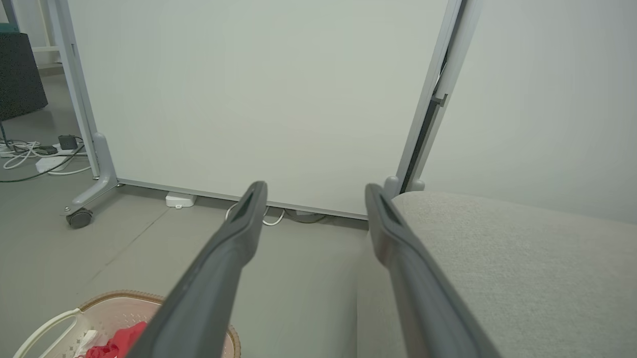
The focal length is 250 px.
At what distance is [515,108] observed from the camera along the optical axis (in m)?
0.630

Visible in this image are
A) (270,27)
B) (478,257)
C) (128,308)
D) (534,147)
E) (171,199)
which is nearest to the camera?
(478,257)

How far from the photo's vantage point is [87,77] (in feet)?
2.255

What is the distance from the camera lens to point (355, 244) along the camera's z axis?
0.827 metres

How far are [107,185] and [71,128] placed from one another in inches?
35.35

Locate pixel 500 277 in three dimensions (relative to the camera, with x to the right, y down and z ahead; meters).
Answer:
(0.216, 0.117, 0.289)

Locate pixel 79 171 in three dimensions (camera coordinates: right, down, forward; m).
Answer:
(-0.984, -0.030, 0.983)

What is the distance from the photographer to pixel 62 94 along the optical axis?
179.2 centimetres

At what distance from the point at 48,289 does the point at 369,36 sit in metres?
0.975

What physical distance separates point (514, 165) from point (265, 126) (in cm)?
73.2

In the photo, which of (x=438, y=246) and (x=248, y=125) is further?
(x=248, y=125)

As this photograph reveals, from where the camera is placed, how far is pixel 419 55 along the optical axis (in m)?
0.598

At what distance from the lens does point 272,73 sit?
2.123 feet

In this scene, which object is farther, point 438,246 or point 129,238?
point 129,238

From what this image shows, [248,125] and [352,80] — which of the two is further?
[248,125]

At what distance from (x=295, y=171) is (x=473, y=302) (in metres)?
0.593

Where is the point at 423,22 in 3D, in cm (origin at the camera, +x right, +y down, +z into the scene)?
(24.2, -36.3, 56.5)

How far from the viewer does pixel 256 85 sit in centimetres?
66.4

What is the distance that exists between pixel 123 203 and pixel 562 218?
1205 millimetres

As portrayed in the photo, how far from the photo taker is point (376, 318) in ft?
1.158

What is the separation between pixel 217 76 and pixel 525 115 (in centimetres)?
82.3

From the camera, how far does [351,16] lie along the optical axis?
57.1 cm

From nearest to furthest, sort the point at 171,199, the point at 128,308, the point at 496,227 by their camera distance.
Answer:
the point at 496,227
the point at 128,308
the point at 171,199
